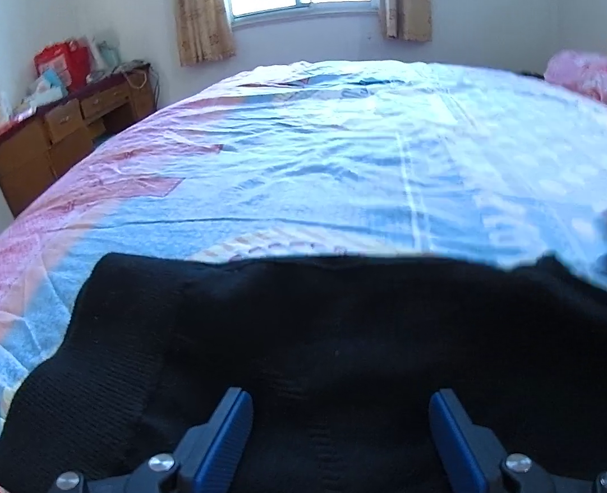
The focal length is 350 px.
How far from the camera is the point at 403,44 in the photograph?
74.57 inches

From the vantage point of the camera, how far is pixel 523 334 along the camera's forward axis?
119mm

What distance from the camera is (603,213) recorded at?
0.226 meters

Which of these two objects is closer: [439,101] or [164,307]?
[164,307]

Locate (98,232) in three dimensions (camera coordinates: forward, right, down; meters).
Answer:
(0.247, -0.168, -0.018)

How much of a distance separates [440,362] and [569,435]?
62 mm

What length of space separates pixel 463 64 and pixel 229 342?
2.415 m

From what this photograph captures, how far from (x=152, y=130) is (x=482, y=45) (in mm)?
2233

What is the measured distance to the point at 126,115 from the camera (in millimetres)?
1960

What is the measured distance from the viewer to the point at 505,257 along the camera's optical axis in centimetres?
18.7

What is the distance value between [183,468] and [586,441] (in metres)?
0.139

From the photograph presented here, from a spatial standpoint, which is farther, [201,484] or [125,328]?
[125,328]

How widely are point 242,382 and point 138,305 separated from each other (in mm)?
55

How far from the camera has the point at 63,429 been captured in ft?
0.284

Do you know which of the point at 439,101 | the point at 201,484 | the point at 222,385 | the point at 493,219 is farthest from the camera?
the point at 439,101

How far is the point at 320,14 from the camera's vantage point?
1871 mm

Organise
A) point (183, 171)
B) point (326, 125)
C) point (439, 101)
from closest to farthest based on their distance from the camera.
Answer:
point (183, 171), point (326, 125), point (439, 101)

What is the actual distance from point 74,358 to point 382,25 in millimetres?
2278

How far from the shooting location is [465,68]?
3.698ft

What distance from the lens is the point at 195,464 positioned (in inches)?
2.60

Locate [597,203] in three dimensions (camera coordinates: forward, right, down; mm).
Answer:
(240, 278, -57)

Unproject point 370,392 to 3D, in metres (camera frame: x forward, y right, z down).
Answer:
(0.113, 0.024, 0.052)

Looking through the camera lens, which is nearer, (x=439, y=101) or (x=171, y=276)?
(x=171, y=276)
